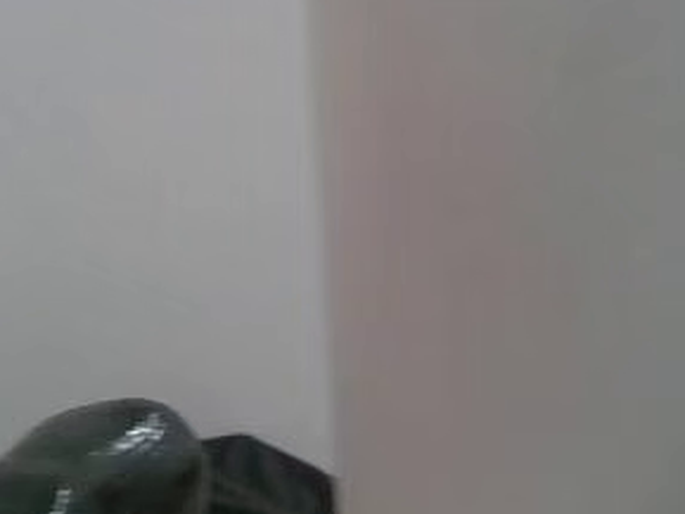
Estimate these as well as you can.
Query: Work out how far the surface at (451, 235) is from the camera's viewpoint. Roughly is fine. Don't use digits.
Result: Sixty-seven millimetres.
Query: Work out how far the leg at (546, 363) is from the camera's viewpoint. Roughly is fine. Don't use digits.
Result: Sixty-eight millimetres.
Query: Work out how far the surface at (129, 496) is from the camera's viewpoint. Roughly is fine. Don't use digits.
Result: Seventy-seven millimetres.
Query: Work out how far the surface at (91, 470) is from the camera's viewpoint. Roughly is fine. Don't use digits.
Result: Seventy-six millimetres.
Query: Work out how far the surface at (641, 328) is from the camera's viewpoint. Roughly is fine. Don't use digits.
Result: Sixty-eight millimetres.
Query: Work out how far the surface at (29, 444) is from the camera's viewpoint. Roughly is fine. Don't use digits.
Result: Eighty-one millimetres.
